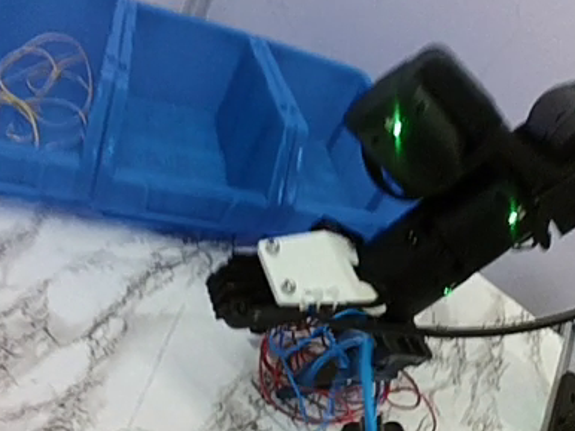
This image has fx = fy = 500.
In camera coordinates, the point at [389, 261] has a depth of 281 mm.
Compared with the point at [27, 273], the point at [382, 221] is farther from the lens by 141 mm.
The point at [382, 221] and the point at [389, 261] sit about 191 mm from each other.
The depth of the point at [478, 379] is 424 mm.
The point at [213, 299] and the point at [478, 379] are 294 mm apart.
